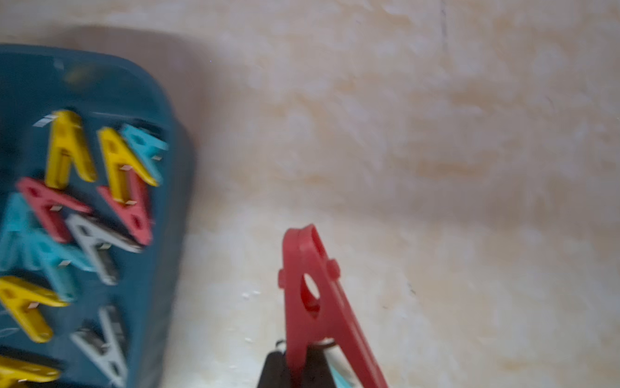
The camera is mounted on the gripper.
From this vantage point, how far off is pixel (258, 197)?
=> 236 mm.
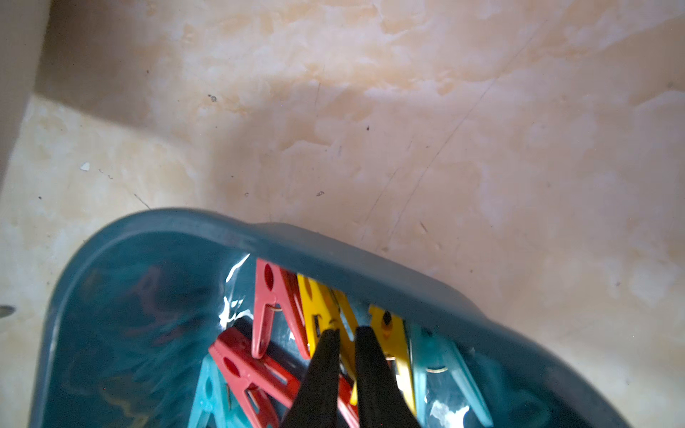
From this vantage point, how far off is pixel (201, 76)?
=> 133 mm.
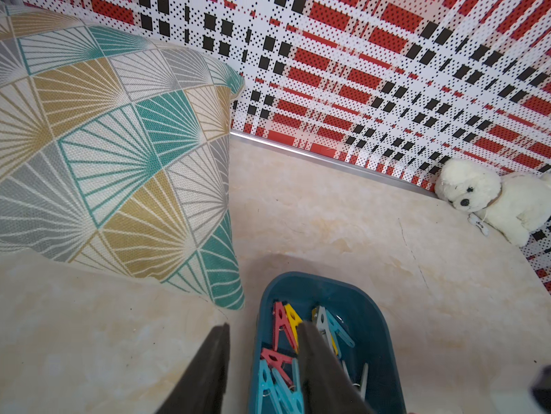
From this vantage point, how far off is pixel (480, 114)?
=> 539 mm.
